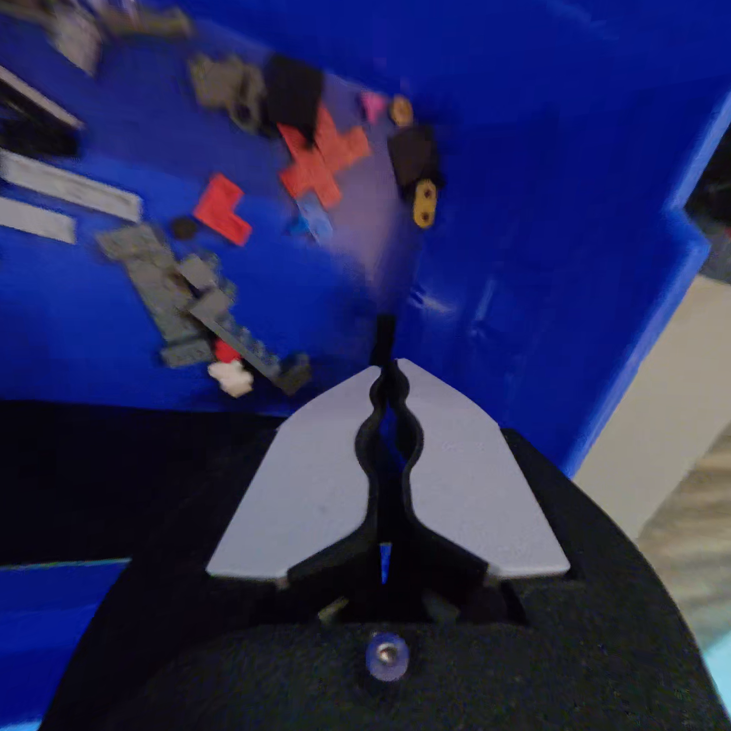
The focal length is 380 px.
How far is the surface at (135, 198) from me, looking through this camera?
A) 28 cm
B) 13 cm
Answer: B
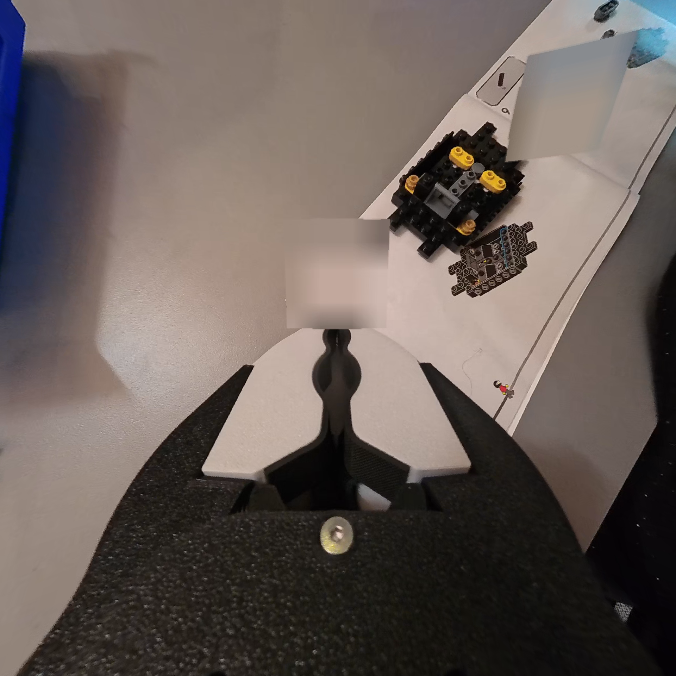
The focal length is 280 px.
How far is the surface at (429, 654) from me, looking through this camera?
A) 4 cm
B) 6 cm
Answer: A
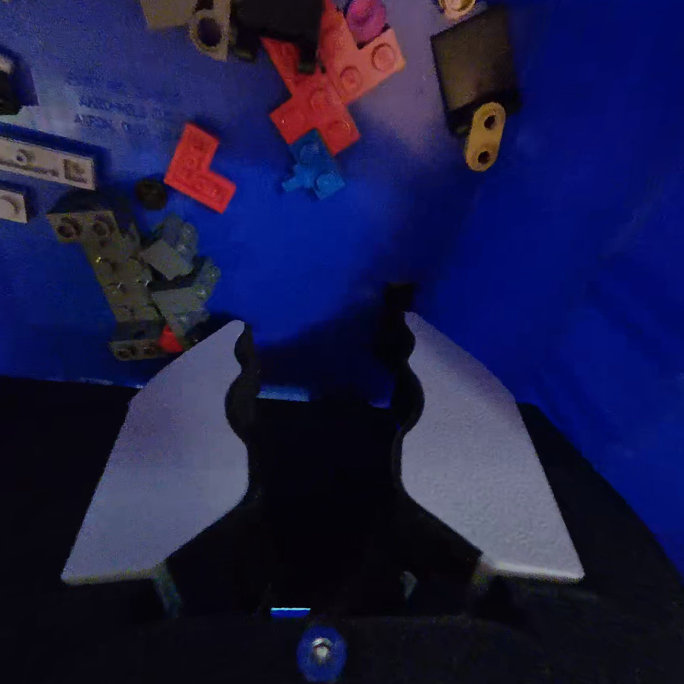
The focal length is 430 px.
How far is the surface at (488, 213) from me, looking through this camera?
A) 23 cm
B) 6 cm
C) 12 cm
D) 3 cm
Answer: C
